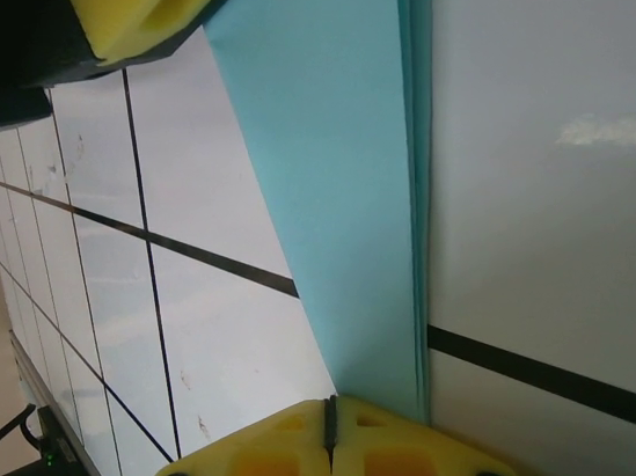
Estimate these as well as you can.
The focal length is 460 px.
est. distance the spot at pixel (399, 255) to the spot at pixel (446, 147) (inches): 0.8
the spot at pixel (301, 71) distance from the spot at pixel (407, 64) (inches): 0.9
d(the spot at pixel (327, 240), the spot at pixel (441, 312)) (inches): 1.1
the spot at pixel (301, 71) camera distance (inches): 3.3
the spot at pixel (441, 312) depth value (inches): 2.9
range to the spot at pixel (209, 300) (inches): 5.3
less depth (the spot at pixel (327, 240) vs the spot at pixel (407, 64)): spot at pixel (407, 64)
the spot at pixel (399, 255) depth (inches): 3.0
